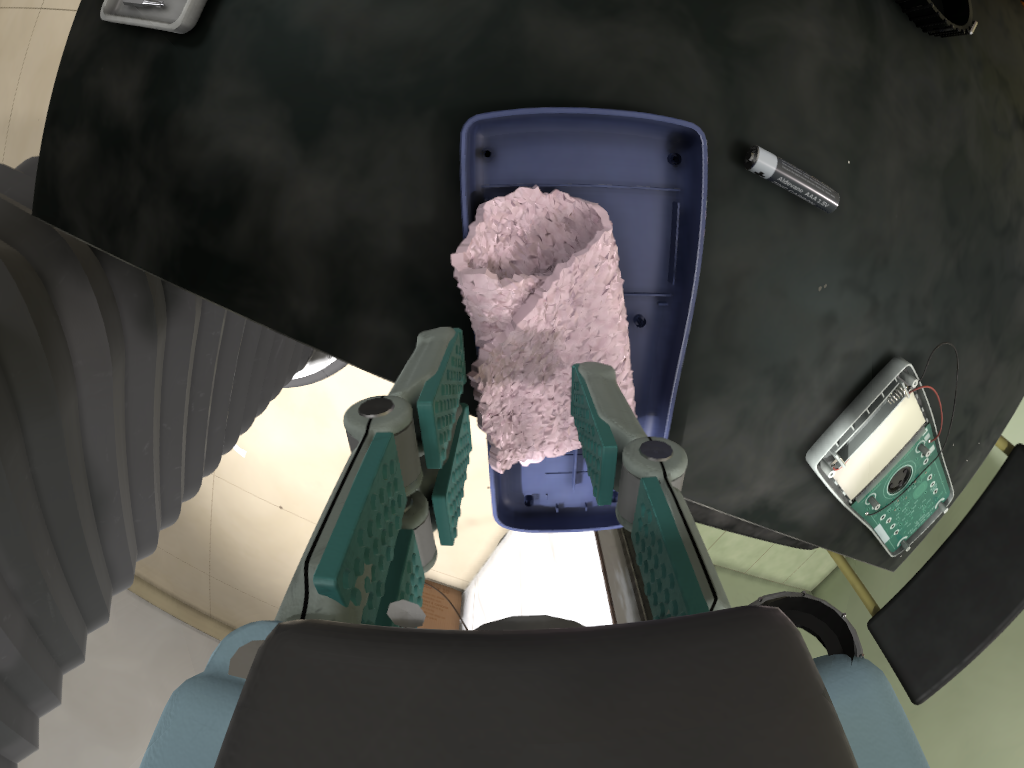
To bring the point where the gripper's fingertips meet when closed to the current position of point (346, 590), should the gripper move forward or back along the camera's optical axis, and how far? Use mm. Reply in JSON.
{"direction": "back", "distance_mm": 76}

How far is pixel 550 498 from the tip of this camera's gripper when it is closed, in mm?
93

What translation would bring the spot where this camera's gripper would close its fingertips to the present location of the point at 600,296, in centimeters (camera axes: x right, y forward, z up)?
(2.7, 1.5, 3.9)

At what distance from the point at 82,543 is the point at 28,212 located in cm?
22.9

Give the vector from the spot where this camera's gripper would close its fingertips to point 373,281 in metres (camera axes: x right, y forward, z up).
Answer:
(-0.055, 0.035, 0.049)

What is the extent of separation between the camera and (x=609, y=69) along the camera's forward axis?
13.3 cm

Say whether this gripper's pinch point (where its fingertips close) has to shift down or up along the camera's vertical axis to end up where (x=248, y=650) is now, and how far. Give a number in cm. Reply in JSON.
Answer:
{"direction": "down", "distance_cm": 2.1}

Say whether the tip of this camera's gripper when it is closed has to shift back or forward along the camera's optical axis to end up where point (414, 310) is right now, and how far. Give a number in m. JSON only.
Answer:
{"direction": "forward", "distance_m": 0.040}

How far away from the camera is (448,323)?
175 millimetres

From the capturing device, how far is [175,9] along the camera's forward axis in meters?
0.106

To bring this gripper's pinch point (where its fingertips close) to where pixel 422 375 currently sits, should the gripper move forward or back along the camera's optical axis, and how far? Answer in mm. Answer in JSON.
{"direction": "back", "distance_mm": 26}

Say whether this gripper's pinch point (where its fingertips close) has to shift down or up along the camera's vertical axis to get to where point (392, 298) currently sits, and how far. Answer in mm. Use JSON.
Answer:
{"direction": "up", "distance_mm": 43}

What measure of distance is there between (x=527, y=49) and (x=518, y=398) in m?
0.126

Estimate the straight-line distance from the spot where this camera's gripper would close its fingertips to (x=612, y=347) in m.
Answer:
0.047

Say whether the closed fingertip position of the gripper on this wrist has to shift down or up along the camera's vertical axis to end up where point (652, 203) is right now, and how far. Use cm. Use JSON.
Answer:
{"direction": "up", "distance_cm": 7.6}

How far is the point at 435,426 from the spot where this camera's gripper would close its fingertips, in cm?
3.8

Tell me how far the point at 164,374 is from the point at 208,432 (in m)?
0.166

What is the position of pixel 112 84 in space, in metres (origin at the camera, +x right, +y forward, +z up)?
(-0.181, 0.118, 0.135)

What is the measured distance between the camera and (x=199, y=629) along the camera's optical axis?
1507 millimetres

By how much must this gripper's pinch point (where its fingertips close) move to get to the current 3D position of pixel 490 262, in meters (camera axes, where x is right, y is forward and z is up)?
(-0.010, 0.019, 0.051)
